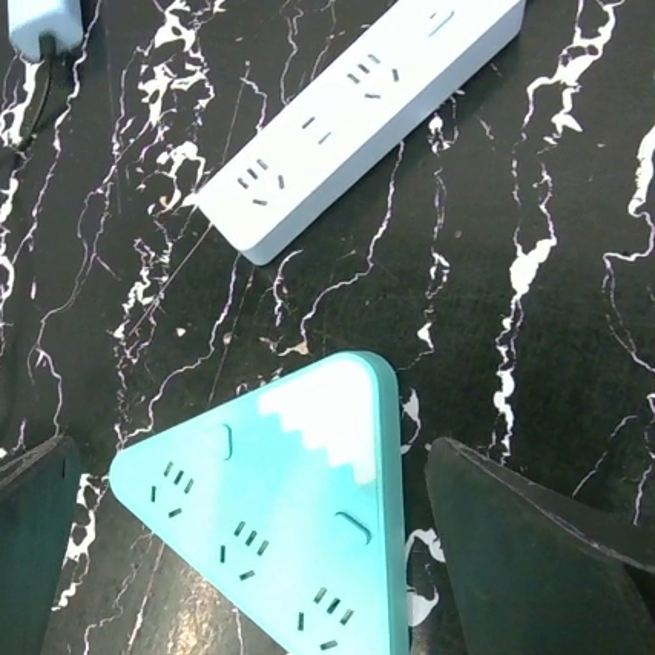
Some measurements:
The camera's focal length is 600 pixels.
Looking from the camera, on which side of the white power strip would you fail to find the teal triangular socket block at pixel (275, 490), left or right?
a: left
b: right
b
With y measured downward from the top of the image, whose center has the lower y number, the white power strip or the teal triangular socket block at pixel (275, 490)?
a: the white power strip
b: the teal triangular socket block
a
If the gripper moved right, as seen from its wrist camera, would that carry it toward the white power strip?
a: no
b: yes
b
